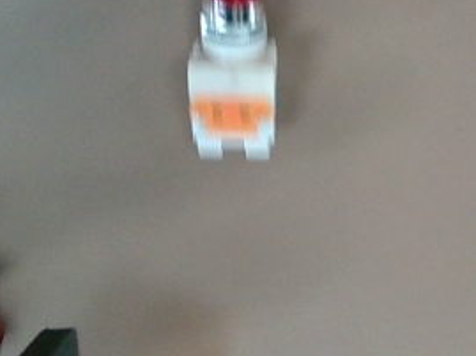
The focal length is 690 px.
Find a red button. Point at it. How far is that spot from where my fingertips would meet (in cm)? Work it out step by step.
Where the fingertips would meet: pixel (286, 341), depth ≈ 16.4 cm
Red button: pixel (234, 68), depth ≈ 28.7 cm
Forward = object depth - fingertip depth = 28.7 - 16.4 = 12.3 cm
Right of the fingertips ≈ -2.9 cm
Down from the fingertips ≈ -6.8 cm
Straight-line distance = sqrt(forward^2 + right^2 + down^2) = sqrt(12.3^2 + (-2.9)^2 + (-6.8)^2) = 14.4 cm
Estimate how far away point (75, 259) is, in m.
0.363
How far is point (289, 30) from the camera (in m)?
0.308
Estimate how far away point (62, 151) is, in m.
0.332
